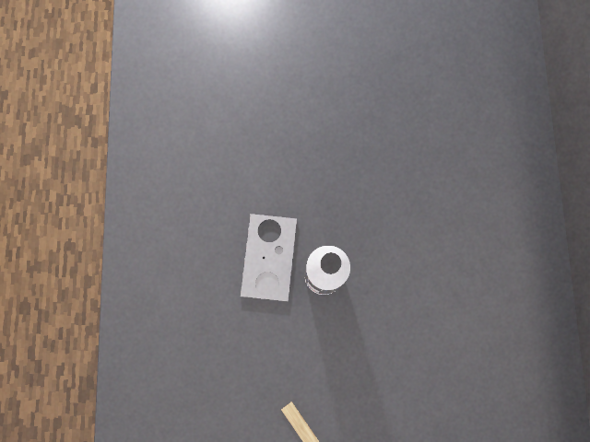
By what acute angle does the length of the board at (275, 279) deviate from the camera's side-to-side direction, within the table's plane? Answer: ~84°
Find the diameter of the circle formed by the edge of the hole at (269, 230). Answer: ~0.041 meters
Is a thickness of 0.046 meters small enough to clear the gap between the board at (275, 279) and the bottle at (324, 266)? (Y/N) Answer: N
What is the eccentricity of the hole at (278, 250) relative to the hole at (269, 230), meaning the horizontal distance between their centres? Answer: ~0.038 meters
